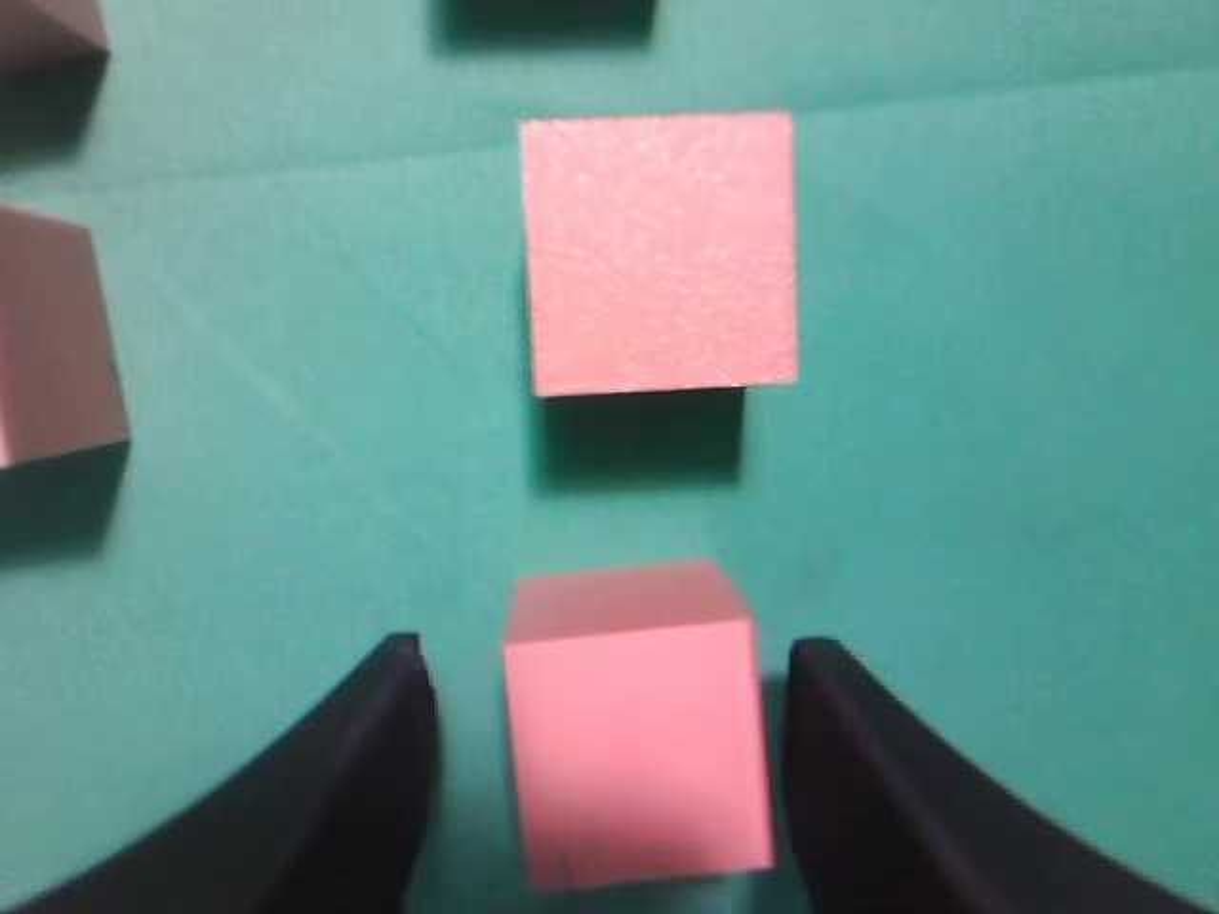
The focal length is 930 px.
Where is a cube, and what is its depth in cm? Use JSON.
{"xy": [633, 661], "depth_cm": 11.2}
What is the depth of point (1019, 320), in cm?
14.1
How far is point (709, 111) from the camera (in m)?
0.134
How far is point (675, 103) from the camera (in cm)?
13.4
